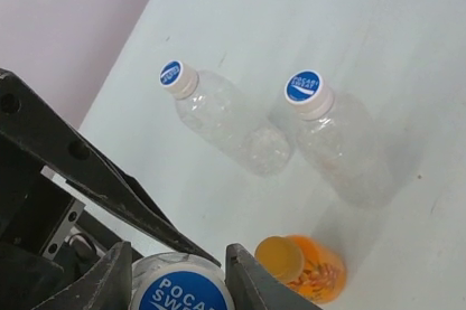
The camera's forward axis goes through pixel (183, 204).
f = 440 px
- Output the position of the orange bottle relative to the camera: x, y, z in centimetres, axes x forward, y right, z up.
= (39.4, 10.7, -5.3)
